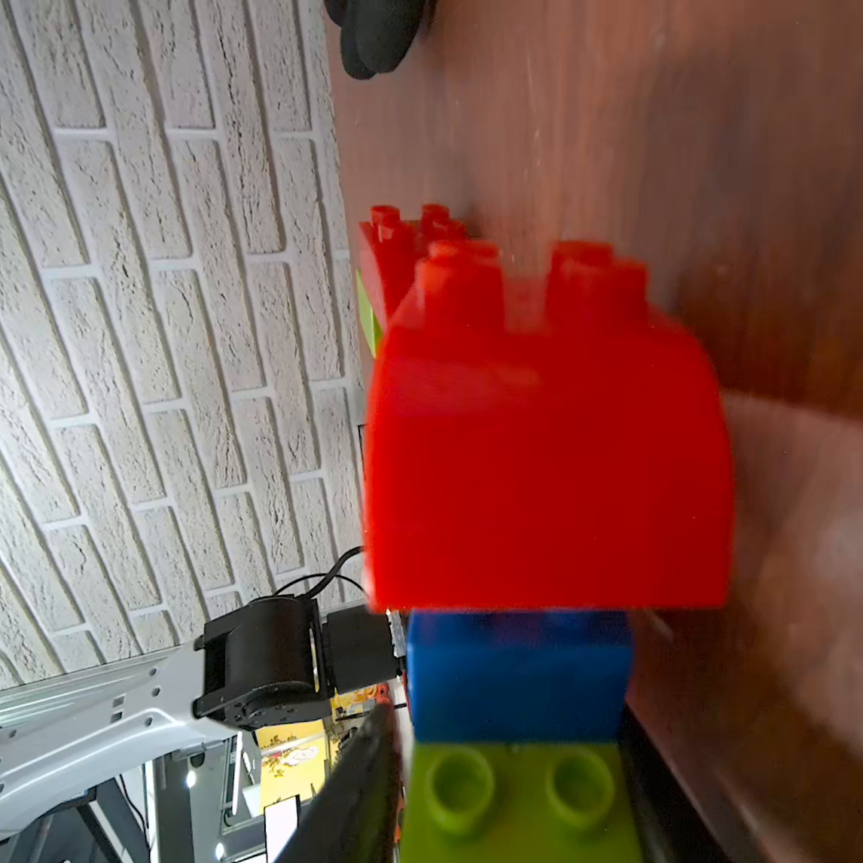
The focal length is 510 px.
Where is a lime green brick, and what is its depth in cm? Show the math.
Location: (519, 830)
Edge pixels: (404, 823), (633, 823)
Size in the image = 633 - 404 = 229 px
True size: about 3.0 cm
Distance = focal length * true size / size in the image = 510 * 3.0 / 229 = 6.7 cm
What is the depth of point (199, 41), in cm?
47.2
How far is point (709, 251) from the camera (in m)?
0.065
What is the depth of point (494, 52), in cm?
11.6
